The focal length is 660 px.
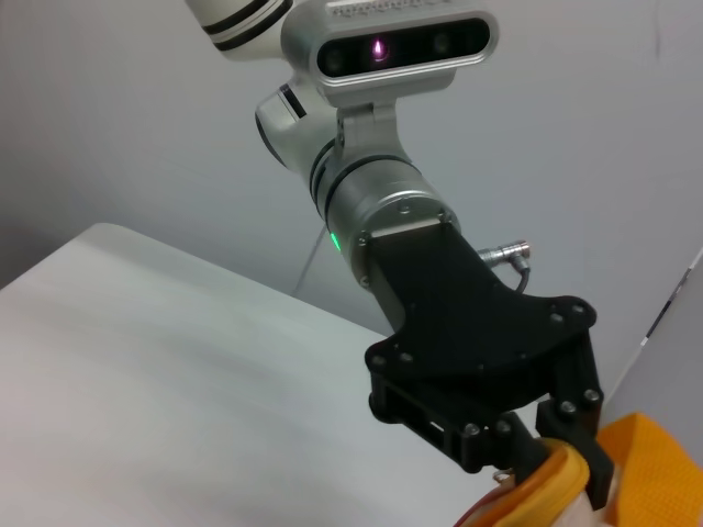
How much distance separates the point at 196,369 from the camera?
54.2cm

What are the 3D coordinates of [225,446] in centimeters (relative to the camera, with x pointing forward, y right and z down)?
(47.2, -9.4, 12.8)

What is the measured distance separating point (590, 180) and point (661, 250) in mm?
140

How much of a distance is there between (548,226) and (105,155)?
20.67 inches

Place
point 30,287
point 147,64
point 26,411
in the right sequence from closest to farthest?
point 26,411, point 30,287, point 147,64

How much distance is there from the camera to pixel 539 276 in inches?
33.30

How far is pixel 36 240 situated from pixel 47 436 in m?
0.43

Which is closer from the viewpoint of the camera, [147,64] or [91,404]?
[91,404]

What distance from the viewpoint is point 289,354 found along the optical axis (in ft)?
2.12

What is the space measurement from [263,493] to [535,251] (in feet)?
1.68

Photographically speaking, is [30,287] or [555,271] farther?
[555,271]

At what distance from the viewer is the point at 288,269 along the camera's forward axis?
0.81 metres

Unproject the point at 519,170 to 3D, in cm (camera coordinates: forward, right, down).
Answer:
(79.3, 19.0, -11.2)

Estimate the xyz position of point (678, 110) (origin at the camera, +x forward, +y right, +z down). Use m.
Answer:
(0.783, 0.372, -0.181)

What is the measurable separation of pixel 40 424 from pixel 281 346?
0.904ft

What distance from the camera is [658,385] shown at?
0.83 metres

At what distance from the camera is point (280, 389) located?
57.8cm

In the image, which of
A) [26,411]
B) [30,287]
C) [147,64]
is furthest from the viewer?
[147,64]

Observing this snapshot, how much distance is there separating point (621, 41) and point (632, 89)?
57mm

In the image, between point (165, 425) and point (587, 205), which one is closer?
point (165, 425)

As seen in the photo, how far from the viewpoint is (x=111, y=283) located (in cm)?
60.3

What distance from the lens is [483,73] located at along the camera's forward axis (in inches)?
29.41

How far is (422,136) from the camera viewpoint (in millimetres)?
768
